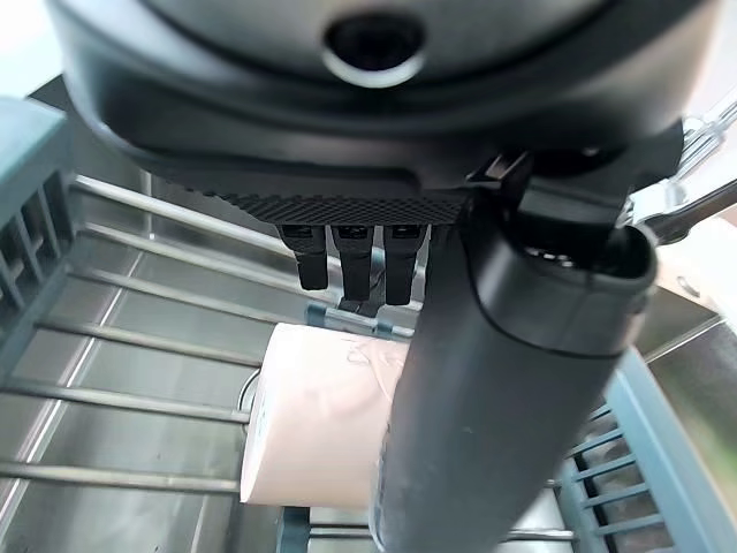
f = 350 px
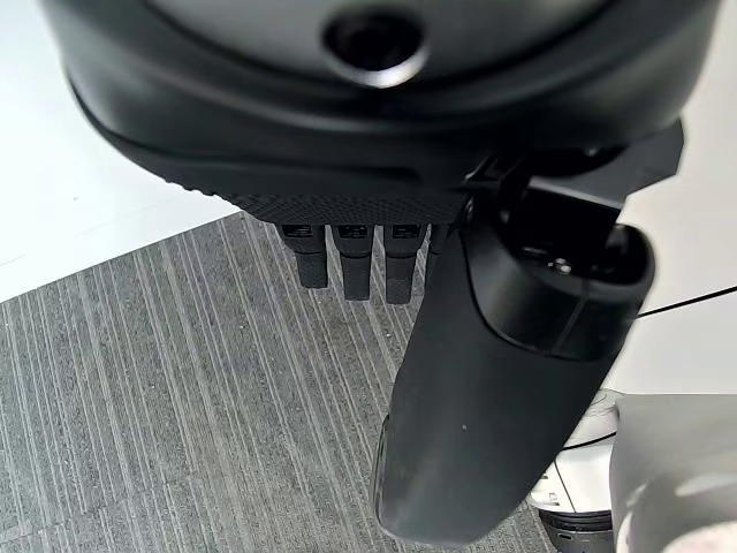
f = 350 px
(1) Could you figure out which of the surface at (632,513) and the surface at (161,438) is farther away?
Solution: Comparing the surface at (632,513) with the surface at (161,438), the object at greater depth is the surface at (161,438).
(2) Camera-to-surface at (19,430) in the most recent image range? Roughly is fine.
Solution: The surface at (19,430) in the most recent image appears at a camera distance of 548 millimeters.
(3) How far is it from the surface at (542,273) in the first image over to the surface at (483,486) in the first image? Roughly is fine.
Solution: From the surface at (542,273) in the first image to the surface at (483,486) in the first image it is 49 millimeters.
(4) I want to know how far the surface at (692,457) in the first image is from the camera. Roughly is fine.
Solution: Judging by eye, the surface at (692,457) in the first image is 214 millimeters from the camera.
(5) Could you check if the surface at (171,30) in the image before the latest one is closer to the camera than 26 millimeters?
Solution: No
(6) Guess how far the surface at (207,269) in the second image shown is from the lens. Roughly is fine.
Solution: The depth at the surface at (207,269) in the second image shown is 593 millimeters.
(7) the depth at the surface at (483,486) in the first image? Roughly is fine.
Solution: The surface at (483,486) in the first image sits 74 millimeters from the camera.
